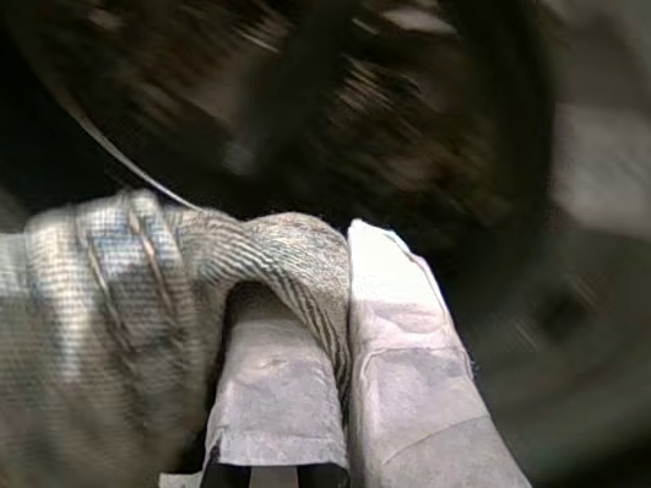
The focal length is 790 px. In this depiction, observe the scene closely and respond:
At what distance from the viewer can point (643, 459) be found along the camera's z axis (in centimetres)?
47.6

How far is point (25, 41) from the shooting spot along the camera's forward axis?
0.596m

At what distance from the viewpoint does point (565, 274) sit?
0.400 m

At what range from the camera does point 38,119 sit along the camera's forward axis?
617mm

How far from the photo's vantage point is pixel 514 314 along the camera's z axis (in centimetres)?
45.8

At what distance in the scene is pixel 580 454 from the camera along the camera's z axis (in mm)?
514
